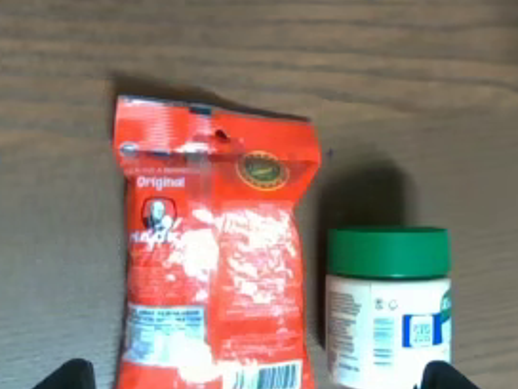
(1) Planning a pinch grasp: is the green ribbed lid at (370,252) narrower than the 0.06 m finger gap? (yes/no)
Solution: yes
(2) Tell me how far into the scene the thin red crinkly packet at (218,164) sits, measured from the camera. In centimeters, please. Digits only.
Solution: 32.8
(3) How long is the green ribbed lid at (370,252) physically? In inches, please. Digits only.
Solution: 2.4
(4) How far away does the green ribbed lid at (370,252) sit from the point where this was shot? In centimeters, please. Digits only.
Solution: 31.6
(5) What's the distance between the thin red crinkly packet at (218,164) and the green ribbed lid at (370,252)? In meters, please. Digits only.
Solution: 0.091
